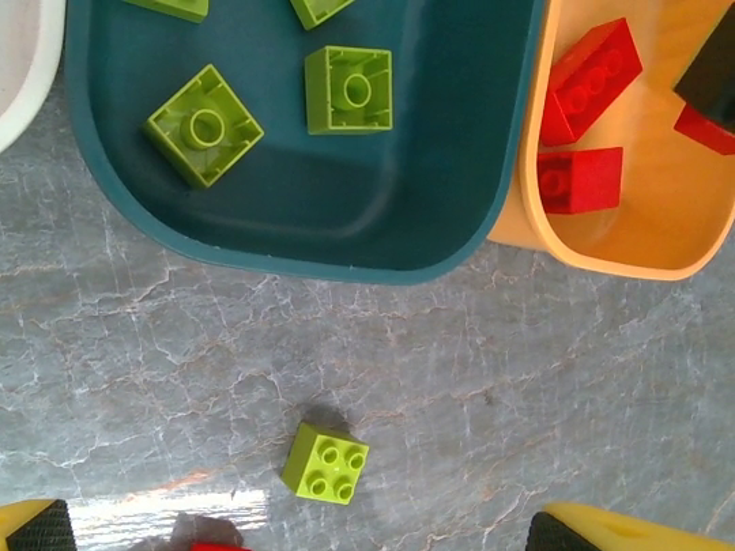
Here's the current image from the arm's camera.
Measured sideways from the fingers, the position of the green brick @ (x=204, y=129) is 3.6 centimeters to the left.
The fingertips will meet the dark teal plastic bin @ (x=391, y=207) after a gripper-frame move of 4.3 centimeters to the right, 1.2 centimeters up and 18.6 centimeters forward.
In end-effector coordinates, the vertical delta from the gripper's pointing axis to the green brick @ (x=204, y=129) is 5.2 centimeters up.
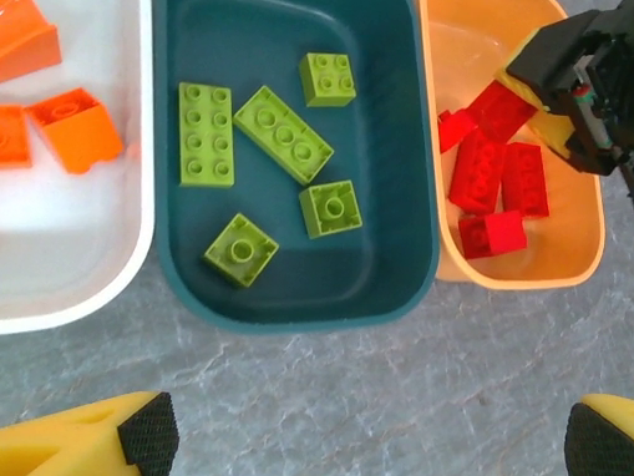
Measured sideways from the fingers, the position of the red lego @ (x=525, y=175) is 12.9 centimeters to the right.
The fingertips will meet the orange bin @ (x=480, y=10) after a gripper-frame move of 9.0 centimeters to the right, 6.4 centimeters up and 38.4 centimeters forward.
In end-effector coordinates, the vertical delta from the gripper's pointing axis to the dark teal bin @ (x=248, y=3) is 7.0 centimeters up.
